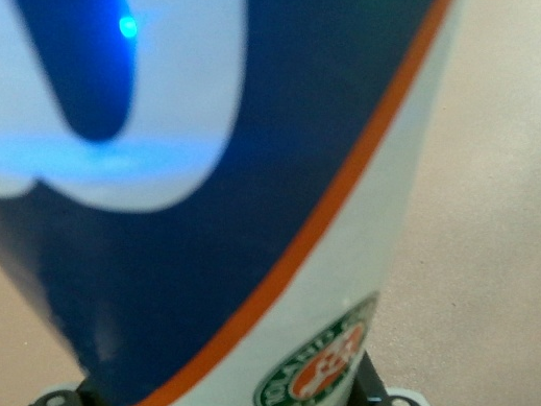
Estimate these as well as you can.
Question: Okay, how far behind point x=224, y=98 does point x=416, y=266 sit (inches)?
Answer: 6.1

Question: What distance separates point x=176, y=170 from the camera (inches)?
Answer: 3.3

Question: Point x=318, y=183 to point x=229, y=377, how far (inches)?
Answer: 1.8

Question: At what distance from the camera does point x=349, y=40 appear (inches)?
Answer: 3.2

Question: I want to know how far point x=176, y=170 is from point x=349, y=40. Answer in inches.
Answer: 1.7

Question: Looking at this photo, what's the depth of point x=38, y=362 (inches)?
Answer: 7.4

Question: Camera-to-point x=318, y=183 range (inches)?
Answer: 3.5

